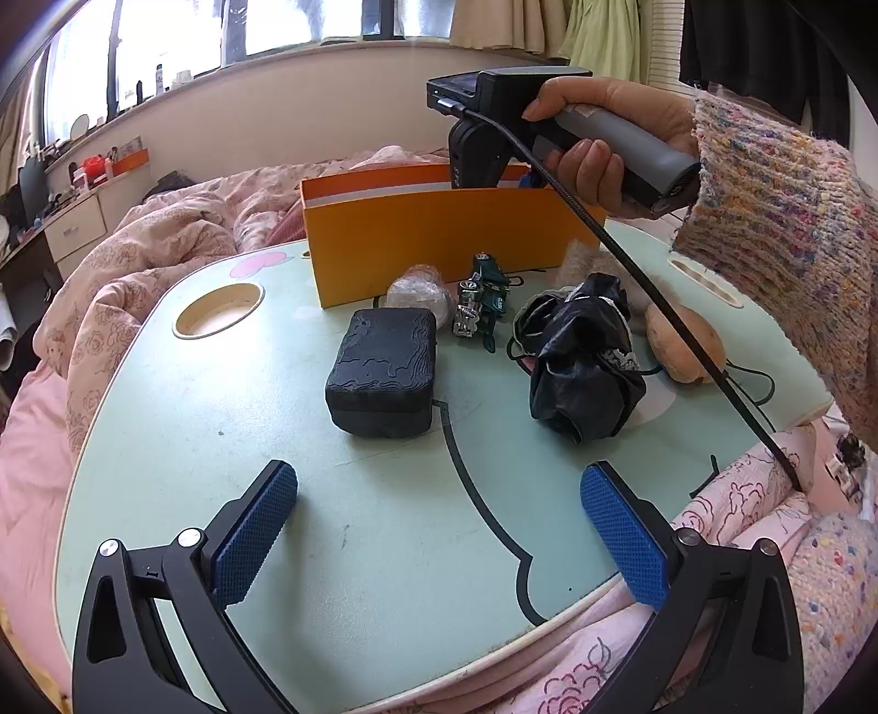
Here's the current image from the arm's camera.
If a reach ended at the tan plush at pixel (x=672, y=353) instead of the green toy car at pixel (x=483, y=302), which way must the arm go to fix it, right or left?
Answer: left
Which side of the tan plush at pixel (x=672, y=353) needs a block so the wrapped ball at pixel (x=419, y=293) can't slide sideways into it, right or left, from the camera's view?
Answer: left
